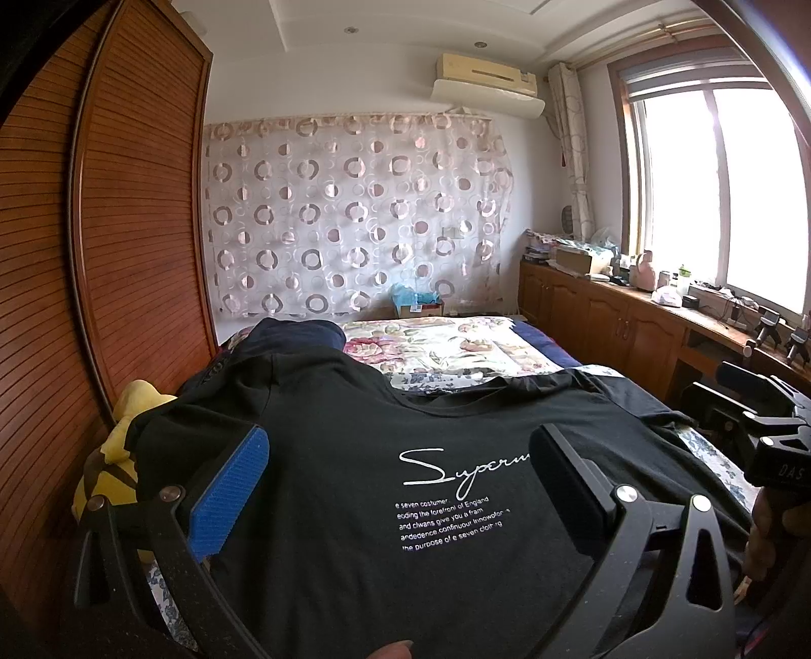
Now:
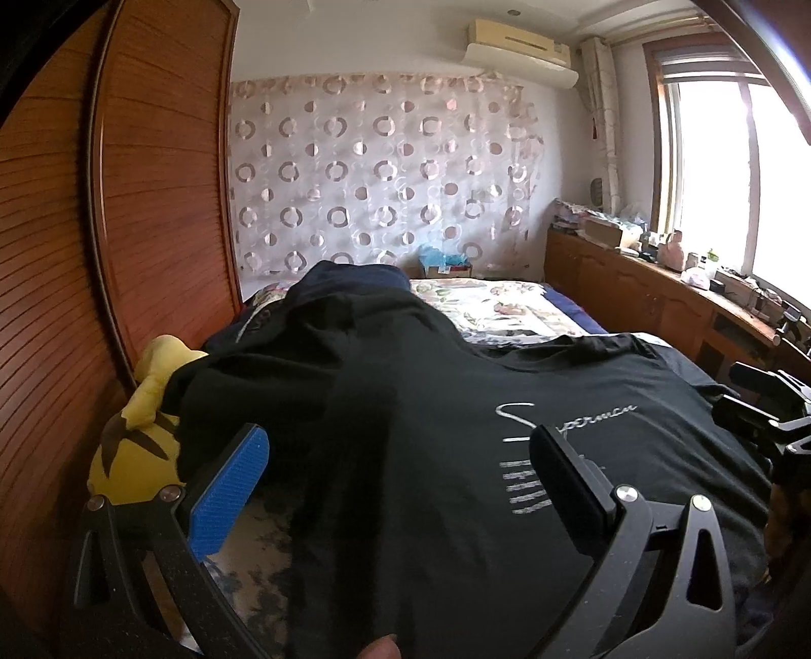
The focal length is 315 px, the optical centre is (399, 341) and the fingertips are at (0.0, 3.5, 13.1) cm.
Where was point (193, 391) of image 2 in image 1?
[148, 435]
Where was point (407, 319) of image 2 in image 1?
[328, 373]
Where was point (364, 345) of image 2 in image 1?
[284, 400]
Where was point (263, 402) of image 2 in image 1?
[204, 446]
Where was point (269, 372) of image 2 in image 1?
[207, 422]
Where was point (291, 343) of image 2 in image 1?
[231, 395]
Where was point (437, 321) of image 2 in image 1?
[360, 373]
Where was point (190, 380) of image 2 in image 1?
[144, 426]
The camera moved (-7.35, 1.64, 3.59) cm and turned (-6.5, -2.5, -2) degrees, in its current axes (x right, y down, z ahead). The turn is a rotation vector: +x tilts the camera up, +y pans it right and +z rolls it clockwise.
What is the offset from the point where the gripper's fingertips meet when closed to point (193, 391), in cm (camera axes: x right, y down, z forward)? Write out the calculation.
Same point in image 1: (148, 435)
Lens distortion: too large to triangulate
Depth ≈ 20.8 cm
Right of the camera ≈ -16.3 cm
Down from the camera ≈ 3.9 cm
Offset = (right, down, depth) - fingertips = (-16.3, 3.9, 20.8) - (0.0, 3.5, 13.1) = (-16.3, 0.4, 7.7) cm
Would closing now pinch that exact spot? no
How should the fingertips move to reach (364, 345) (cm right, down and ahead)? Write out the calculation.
Same point in image 1: (284, 400)
Lens distortion: too large to triangulate
Depth ≈ 26.1 cm
Right of the camera = (x - centre x) * depth / focal length = (364 - 399) * 26.1 / 315 = -2.9 cm
Down from the camera = (y - centre y) * depth / focal length = (345 - 341) * 26.1 / 315 = 0.3 cm
Offset = (right, down, depth) - fingertips = (-2.9, 0.3, 26.1) - (0.0, 3.5, 13.1) = (-2.9, -3.2, 13.0) cm
Would closing now pinch that exact spot? no
